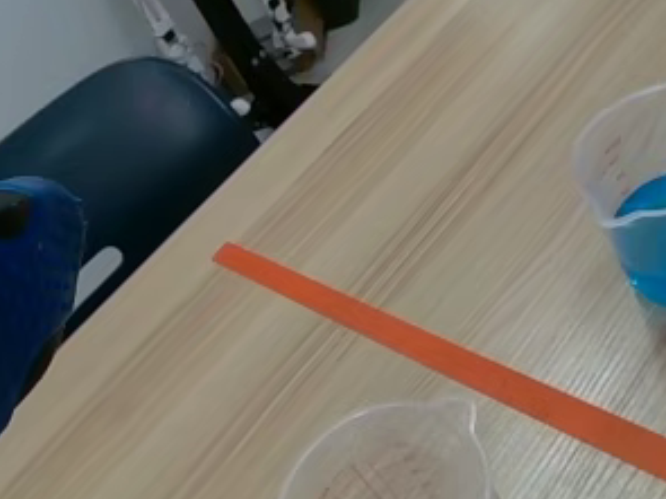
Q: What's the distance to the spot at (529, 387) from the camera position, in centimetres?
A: 46.0
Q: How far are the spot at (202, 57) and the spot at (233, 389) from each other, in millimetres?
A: 1617
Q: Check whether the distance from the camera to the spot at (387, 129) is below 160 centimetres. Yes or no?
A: Yes.
